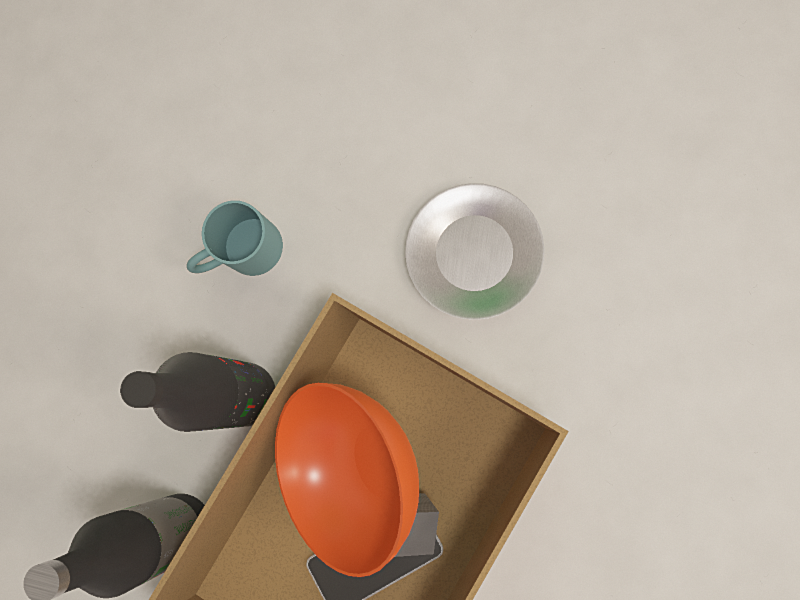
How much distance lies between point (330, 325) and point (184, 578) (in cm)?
30.1

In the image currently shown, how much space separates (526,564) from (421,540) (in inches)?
5.22

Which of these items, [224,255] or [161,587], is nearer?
[161,587]

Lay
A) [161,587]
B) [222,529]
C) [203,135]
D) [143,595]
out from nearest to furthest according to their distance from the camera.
[161,587]
[222,529]
[143,595]
[203,135]

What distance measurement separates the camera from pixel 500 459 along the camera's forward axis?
906 mm

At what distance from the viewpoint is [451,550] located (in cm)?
89.8

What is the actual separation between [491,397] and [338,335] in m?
0.190

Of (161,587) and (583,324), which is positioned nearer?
(161,587)

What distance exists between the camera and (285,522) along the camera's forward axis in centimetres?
92.0

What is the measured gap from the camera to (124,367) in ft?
3.169

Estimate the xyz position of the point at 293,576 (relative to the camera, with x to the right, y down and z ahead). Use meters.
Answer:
(-0.122, 0.315, 0.911)

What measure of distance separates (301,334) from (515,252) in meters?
0.270

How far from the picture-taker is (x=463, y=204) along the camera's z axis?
94.1 cm

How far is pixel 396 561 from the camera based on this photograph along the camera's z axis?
2.934 ft

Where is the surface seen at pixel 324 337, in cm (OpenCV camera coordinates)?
(-7.8, 3.9, 82.4)

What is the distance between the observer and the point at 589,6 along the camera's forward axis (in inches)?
38.11

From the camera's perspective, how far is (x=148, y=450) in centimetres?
95.0
